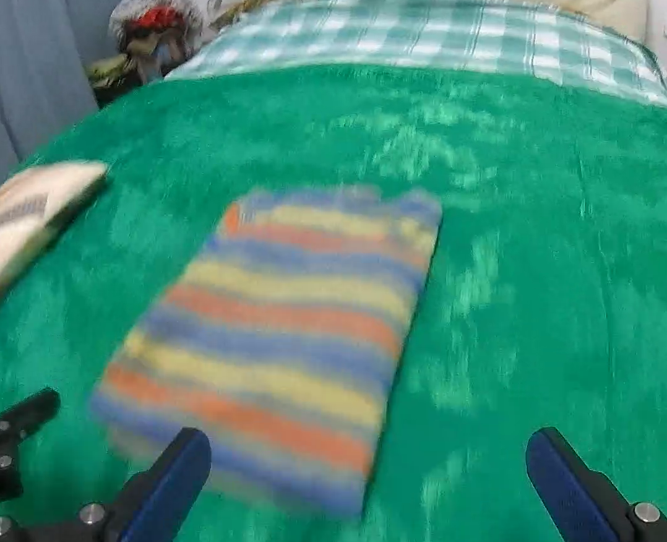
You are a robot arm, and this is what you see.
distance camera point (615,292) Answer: 24.3 centimeters
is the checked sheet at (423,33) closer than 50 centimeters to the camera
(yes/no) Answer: no
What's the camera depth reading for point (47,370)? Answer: 25.5 centimeters
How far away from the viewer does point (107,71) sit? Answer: 150.7 centimeters
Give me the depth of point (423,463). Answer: 18.0 centimeters
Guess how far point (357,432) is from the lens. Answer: 18.5 centimeters
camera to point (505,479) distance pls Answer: 16.5 centimeters
